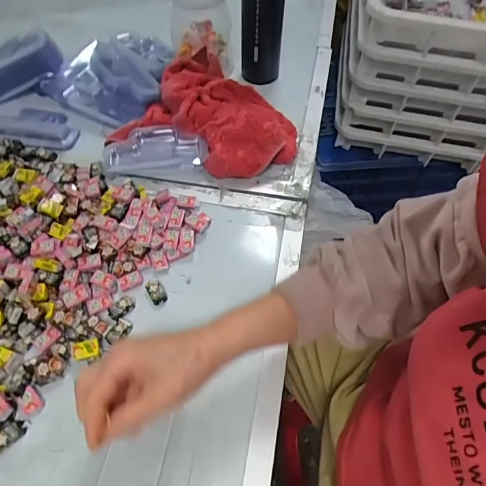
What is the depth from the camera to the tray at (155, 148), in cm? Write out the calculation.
Edges: (102, 153), (206, 144)
Physical size across the line of sight ≈ 14.5 cm
Size in pixels = √((206 - 102)² + (153 - 144)²) = 104 px
Focal length ≈ 390 px
Distance = focal length · physical size / size in pixels = 390 · 14.5 / 104 = 54.4 cm
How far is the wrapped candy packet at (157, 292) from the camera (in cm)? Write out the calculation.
Edges: (150, 280), (162, 303)
Physical size across the line of sight ≈ 2.9 cm
Size in pixels = √((162 - 150)² + (303 - 280)²) = 26 px
Distance = focal length · physical size / size in pixels = 390 · 2.9 / 26 = 43.5 cm
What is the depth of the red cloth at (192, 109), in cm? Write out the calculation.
Edges: (169, 65), (288, 164)
Physical size across the line of sight ≈ 22.3 cm
Size in pixels = √((288 - 169)² + (164 - 65)²) = 155 px
Distance = focal length · physical size / size in pixels = 390 · 22.3 / 155 = 56.1 cm
